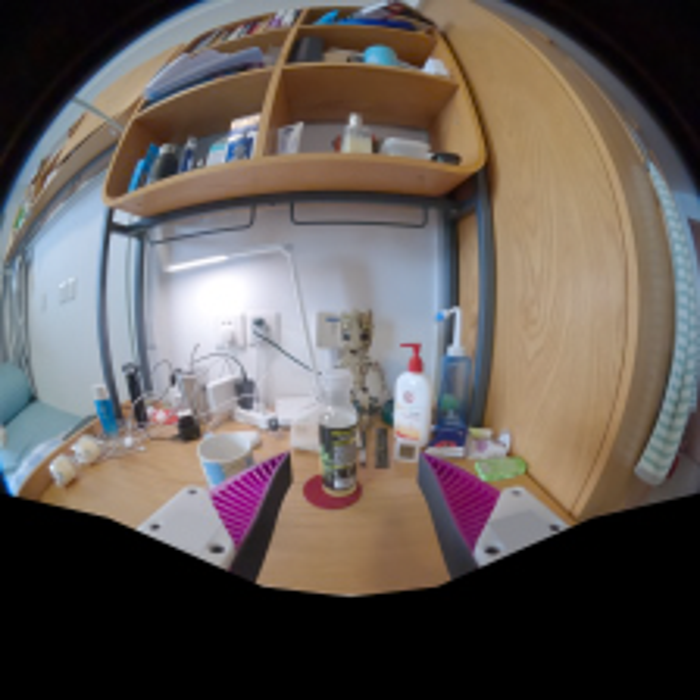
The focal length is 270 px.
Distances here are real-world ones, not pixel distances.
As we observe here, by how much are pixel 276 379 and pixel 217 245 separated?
391 mm

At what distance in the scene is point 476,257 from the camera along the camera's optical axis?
0.54 metres

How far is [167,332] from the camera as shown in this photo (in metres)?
0.65

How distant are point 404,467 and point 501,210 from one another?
0.50m

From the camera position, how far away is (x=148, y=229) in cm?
56.4

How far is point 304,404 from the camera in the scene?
64.4 cm

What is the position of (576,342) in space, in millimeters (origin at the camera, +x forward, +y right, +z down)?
(273, 304, -8)

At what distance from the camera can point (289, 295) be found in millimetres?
655

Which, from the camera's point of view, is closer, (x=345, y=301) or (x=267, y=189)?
(x=267, y=189)

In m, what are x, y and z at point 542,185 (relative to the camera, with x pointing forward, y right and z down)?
(0.284, 0.299, -0.255)

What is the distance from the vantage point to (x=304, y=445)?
1.547 ft

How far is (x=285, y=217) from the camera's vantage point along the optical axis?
2.023 ft

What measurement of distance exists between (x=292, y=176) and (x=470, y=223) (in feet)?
1.31

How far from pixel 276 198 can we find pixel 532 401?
0.62 metres

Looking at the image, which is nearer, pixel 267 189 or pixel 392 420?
pixel 267 189

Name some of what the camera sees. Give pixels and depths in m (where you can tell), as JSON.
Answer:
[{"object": "wooden tabletop", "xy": [351, 542], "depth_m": 0.266}, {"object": "white pump bottle", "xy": [410, 410], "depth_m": 0.475}, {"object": "clear bottle", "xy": [339, 448]}]

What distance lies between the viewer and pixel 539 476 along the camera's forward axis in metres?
0.32

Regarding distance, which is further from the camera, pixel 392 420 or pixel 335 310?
pixel 335 310
